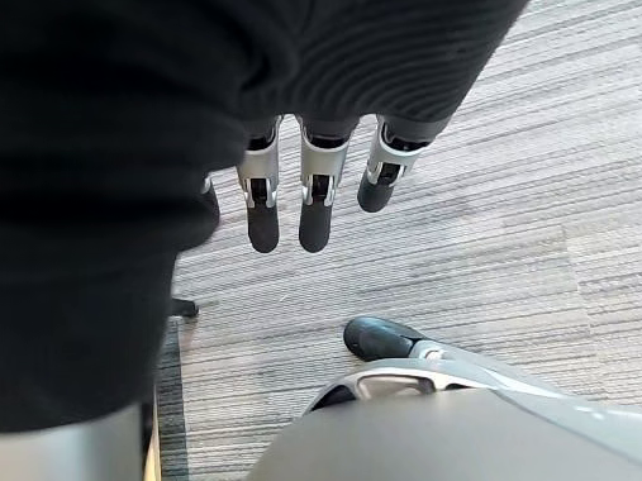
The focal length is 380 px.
Distance of the spot at (331,262) relative to the spot at (490,439)? Answer in a sentence. A string stretched from the spot at (490,439) to the spot at (331,262) would measure 44.7 cm.
what is distance of the spot at (188,471) to the camera
Answer in a sentence. In camera coordinates, the spot at (188,471) has a depth of 56.6 cm.
Checking: how far is the spot at (137,161) from my camera right now? Answer in a sentence. In this image, the depth of the spot at (137,161) is roughly 4.5 cm.
How far away does the spot at (331,262) sit from the point where this was shot? Answer in a sentence. From where the picture was taken, the spot at (331,262) is about 57.4 cm away.
